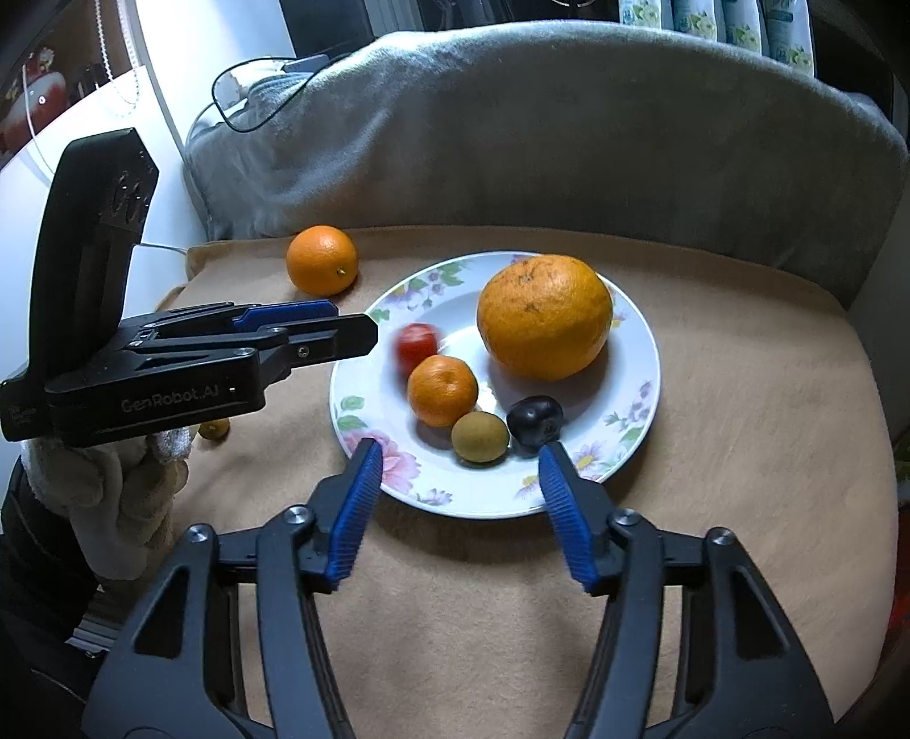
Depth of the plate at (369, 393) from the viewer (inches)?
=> 7.7
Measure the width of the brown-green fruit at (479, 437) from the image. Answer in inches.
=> 1.1
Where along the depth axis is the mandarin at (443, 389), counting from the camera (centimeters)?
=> 17.4
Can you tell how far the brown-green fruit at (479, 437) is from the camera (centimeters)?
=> 16.2
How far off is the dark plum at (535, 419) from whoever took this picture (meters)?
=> 0.161
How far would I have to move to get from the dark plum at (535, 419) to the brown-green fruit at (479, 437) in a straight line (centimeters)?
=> 2.8
